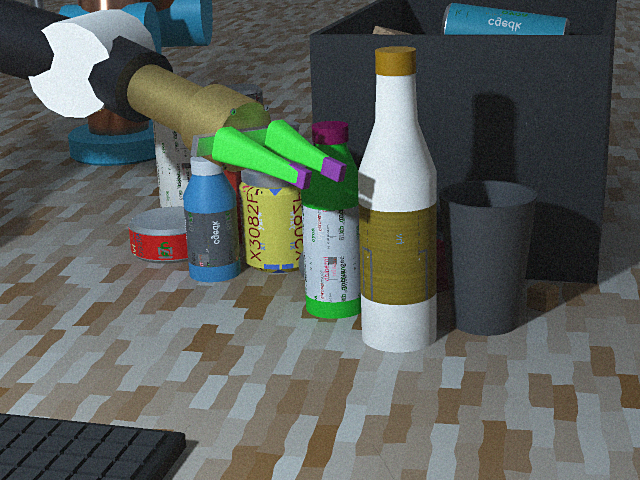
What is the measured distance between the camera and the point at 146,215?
3.461 feet

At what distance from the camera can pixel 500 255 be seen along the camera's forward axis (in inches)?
31.65

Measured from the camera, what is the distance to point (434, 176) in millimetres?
782

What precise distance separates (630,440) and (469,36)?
0.380 m

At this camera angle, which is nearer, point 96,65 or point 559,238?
point 96,65

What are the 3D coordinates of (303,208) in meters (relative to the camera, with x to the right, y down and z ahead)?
(-0.014, -0.026, 0.863)

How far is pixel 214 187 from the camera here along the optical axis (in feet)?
3.101

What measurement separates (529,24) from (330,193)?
1.283ft

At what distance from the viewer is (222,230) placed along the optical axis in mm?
955

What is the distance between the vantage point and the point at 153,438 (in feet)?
2.181

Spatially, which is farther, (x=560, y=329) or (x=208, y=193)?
(x=208, y=193)

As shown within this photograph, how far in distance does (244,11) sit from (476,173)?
2.175 m

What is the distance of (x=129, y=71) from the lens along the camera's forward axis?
2.694ft

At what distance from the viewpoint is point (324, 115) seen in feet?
3.113

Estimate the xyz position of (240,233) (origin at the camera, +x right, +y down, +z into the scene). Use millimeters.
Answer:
(-81, -7, 1063)

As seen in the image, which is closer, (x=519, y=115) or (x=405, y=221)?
(x=405, y=221)

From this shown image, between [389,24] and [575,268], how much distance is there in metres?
0.419

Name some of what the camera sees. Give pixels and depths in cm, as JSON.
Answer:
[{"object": "bottle", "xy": [397, 215], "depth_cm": 77.4}, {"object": "cup", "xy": [486, 252], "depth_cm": 80.3}]
